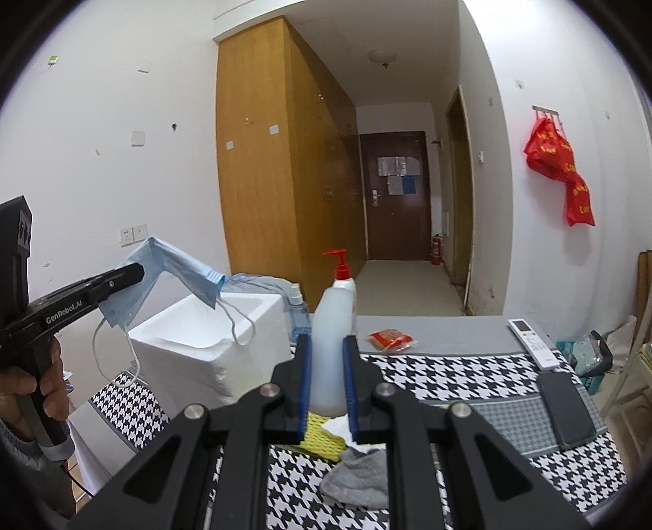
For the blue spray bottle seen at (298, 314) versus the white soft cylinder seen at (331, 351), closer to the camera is the white soft cylinder.
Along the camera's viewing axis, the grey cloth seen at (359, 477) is 203 mm out.
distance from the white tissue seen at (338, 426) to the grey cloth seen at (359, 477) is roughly 80 mm
